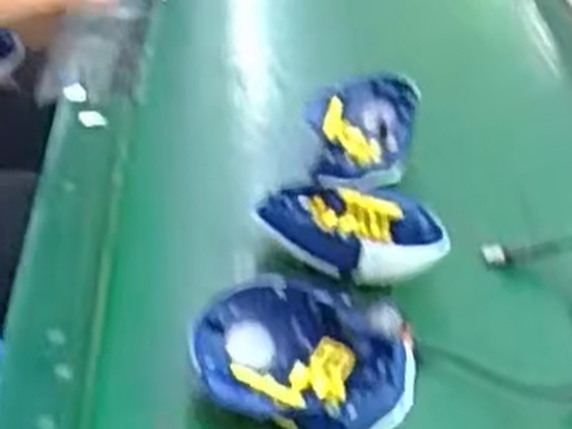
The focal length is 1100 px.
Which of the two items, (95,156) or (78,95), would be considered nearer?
(95,156)

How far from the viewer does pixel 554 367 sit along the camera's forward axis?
0.582 metres

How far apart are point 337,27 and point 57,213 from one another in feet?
3.361

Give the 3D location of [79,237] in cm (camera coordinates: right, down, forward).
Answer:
(-12.5, 1.4, 67.7)

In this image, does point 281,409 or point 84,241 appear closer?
point 281,409

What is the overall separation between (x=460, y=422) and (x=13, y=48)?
2.019 ft

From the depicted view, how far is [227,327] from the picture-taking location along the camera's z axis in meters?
0.596

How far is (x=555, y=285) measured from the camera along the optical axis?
0.648 meters

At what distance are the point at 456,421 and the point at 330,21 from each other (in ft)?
3.816

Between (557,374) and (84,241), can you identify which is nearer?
(557,374)

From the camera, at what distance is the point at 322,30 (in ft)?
5.522

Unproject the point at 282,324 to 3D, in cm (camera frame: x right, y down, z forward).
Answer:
(-0.2, 5.9, 59.0)

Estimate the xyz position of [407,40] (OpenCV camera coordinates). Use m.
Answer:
(0.188, -0.269, 1.694)

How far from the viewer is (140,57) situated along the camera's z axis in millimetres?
862

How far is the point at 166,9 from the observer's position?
0.944 meters

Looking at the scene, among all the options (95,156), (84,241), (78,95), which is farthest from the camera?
(78,95)

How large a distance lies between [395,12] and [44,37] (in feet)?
2.357

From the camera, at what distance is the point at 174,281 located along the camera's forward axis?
2.322ft

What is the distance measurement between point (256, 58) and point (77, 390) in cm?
121.2

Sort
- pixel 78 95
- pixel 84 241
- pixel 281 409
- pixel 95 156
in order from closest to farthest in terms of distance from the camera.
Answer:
pixel 281 409 → pixel 84 241 → pixel 95 156 → pixel 78 95

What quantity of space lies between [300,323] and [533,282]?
15.6 centimetres

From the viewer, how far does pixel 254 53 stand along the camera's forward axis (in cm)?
172.7

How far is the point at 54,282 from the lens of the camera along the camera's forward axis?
0.656 meters
